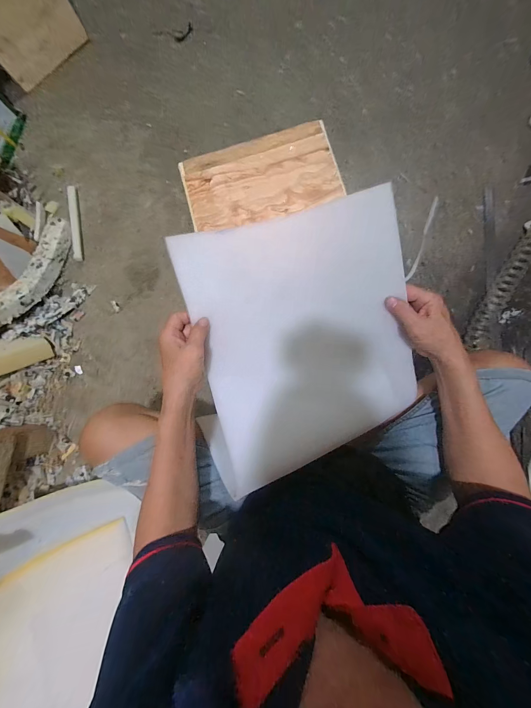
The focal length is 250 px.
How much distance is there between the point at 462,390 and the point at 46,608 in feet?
3.87

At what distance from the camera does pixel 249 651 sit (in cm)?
16.1

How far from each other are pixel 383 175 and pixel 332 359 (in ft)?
2.40

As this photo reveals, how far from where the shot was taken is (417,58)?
0.86m

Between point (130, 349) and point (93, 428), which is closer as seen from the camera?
point (93, 428)

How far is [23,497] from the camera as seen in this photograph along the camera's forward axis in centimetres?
71.9

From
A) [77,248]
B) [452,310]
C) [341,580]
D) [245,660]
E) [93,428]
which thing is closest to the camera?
[245,660]

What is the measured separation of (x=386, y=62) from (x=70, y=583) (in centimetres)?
197.8

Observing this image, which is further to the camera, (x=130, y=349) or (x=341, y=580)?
(x=130, y=349)

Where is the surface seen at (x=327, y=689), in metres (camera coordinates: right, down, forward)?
(0.036, 0.196, 0.147)

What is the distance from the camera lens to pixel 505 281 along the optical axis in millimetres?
726

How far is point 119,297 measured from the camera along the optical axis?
0.82m

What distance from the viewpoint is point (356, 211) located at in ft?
1.26

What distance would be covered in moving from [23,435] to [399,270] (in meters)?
0.96

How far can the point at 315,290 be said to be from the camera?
0.43m

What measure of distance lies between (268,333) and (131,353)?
570 millimetres

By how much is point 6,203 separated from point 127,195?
372 mm

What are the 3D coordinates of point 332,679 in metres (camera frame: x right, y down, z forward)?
(0.040, 0.195, 0.151)

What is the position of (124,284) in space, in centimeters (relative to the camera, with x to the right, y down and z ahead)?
(-46.4, -22.7, 82.7)

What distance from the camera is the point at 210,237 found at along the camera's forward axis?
382 mm

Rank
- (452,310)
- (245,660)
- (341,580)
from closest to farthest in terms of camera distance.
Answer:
(245,660) → (341,580) → (452,310)

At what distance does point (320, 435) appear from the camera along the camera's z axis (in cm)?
43.4

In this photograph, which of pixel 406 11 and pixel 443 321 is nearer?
pixel 443 321
